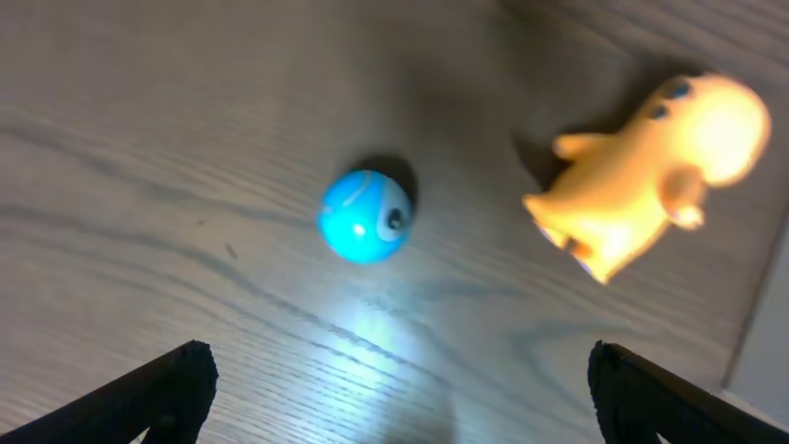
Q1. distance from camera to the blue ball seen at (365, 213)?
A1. About 23.5 centimetres

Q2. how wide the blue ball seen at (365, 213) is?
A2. About 5.5 centimetres

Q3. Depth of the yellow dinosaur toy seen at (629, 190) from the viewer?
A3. About 22.3 centimetres

